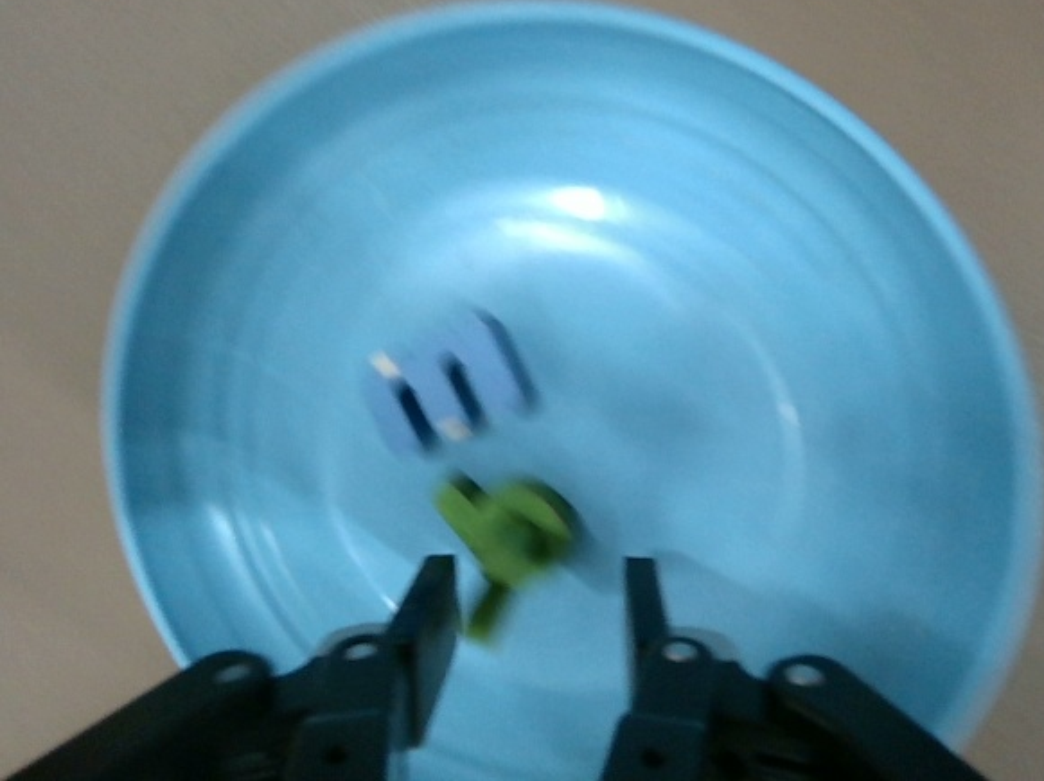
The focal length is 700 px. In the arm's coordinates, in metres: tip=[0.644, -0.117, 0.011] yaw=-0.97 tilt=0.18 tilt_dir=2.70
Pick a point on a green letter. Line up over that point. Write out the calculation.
Green letter: at (513, 539)
Where the gripper would land: (543, 604)
Gap right in the image: about -0.006 m
Gap up in the image: about 0.020 m
Image right, in the arm's axes = (cos(yaw), sin(yaw)) = (cos(-0.97), sin(-0.97)) = (0.565, -0.825)
Image up, in the arm's axes = (-sin(yaw), cos(yaw)) = (0.825, 0.565)
Move = gap right * image right + gap up * image up = -0.006 * (0.565, -0.825) + 0.020 * (0.825, 0.565) = (0.013, 0.016) m
New position = tip + move = (0.644, -0.117) + (0.013, 0.016) = (0.657, -0.101) m
Distance to move = sqrt(0.013^2 + 0.016^2) = 0.021 m
Lined up before moving (within 0.02 m)? 0.021 >= 0.02, so no
